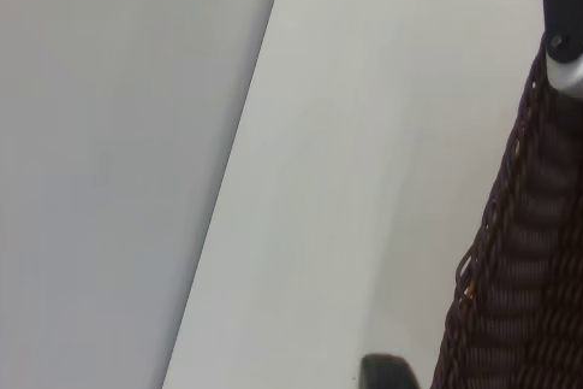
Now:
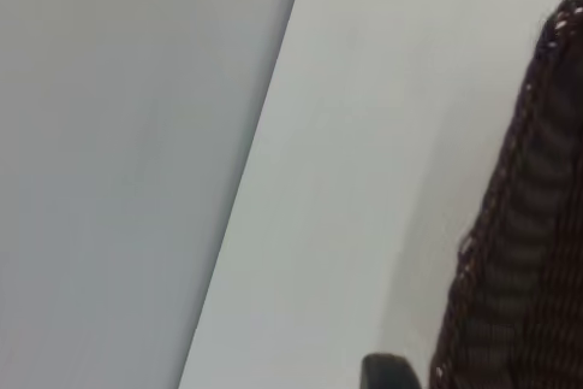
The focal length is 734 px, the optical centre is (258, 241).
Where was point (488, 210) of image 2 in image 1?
[489, 225]
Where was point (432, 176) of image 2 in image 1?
[420, 181]
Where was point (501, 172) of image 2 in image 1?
[503, 183]
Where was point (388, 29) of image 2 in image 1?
[371, 20]
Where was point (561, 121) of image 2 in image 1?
[567, 125]
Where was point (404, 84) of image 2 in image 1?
[389, 81]
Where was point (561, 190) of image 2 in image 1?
[565, 201]
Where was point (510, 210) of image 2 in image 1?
[513, 225]
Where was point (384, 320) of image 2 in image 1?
[370, 339]
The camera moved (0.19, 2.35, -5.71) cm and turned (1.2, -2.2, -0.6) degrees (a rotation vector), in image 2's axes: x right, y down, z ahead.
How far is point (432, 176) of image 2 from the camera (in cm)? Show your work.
Same point in image 1: (420, 181)
Lens distortion: small
Without the rotation = (420, 181) rotated by (-1.2, 2.2, 0.6) degrees = (450, 198)
Parallax in y = 198 - 176 = 22 px
Pixels from centre = 198 - 241 = -43 px
Depth = (focal length * move down - pixels from centre * move ahead) / parallax = (734 * 2.35 - (-43) * (-5.71)) / 22 = (1724.9 - 245.53) / 22 = 1479.37 / 22 = 67.2 cm
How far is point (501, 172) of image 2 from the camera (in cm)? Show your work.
Same point in image 1: (503, 183)
Lens distortion: small
Without the rotation = (503, 183) rotated by (-1.2, 2.2, 0.6) degrees = (535, 201)
Parallax in x = 535 - 501 = 34 px
Pixels from centre = 535 - 258 = 277 px
Depth = (focal length * move right - pixels from centre * move ahead) / parallax = (734 * 0.19 - 277 * (-5.71)) / 34 = (139.46 - (-1581.67)) / 34 = 1721.13 / 34 = 50.6 cm
